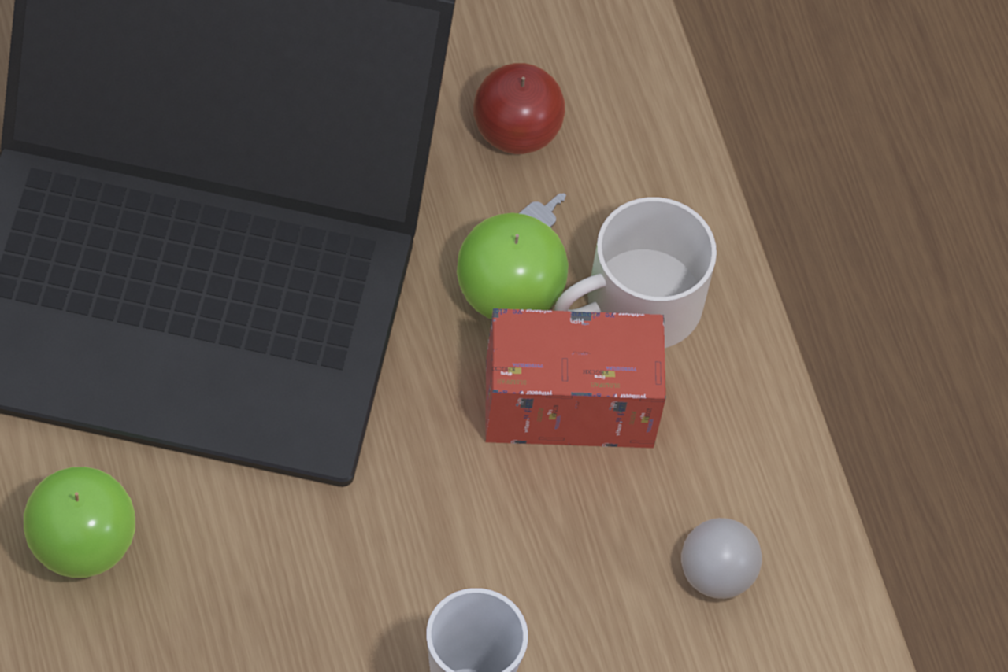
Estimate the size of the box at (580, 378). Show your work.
Real size ~ 12.6 cm
Edges: (486, 375), (665, 381)
Size in the image = sqrt((665 - 486)**2 + (381 - 375)**2) = 179 px
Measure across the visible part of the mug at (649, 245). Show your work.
Real size ~ 9.2 cm
Edges: (627, 312), (665, 198)
Size in the image = sqrt((665 - 627)**2 + (312 - 198)**2) = 120 px
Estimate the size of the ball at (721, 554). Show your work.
Real size ~ 5.6 cm
Edges: (721, 518), (721, 598)
Size in the image = 598 - 518 = 80 px
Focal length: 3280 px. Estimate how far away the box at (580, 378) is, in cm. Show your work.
Depth = focal length * real size / size in the image = 3280 * 12.6 / 179 = 230.9 cm
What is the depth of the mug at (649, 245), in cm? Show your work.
Depth = focal length * real size / size in the image = 3280 * 9.2 / 120 = 251.5 cm
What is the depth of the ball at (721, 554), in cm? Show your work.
Depth = focal length * real size / size in the image = 3280 * 5.6 / 80 = 229.6 cm
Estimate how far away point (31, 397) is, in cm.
235.2
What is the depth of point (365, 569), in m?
2.319
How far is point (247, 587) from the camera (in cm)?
230.6
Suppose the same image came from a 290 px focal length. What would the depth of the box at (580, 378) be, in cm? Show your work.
Depth = focal length * real size / size in the image = 290 * 12.6 / 179 = 20.4 cm
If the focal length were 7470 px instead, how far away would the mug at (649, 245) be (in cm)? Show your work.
Depth = focal length * real size / size in the image = 7470 * 9.2 / 120 = 572.7 cm
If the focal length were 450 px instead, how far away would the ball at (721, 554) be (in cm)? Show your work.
Depth = focal length * real size / size in the image = 450 * 5.6 / 80 = 31.5 cm
